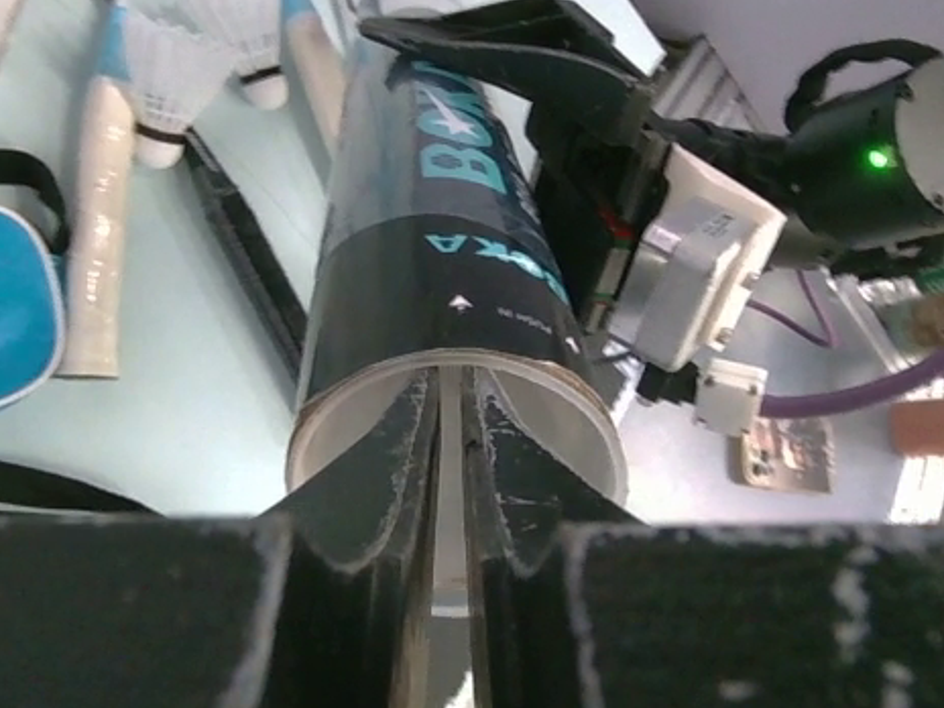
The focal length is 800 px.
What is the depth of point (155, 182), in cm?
44.9
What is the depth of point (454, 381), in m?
0.136
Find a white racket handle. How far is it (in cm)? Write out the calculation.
Location: (96, 251)
Endpoints: (88, 377), (109, 79)
Size in the image = √((109 − 88)² + (377 − 79)²) = 299 px
Physical size ≈ 15.9 cm
Distance from the camera = focal length × physical size / size in the image = 800 × 15.9 / 299 = 42.5 cm
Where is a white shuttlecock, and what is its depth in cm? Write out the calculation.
Location: (178, 68)
Endpoints: (134, 153), (185, 29)
Size in the image = √((185 − 134)² + (153 − 29)²) = 134 px
Physical size ≈ 7.4 cm
Distance from the camera = focal length × physical size / size in the image = 800 × 7.4 / 134 = 44.2 cm
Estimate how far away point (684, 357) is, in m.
0.235
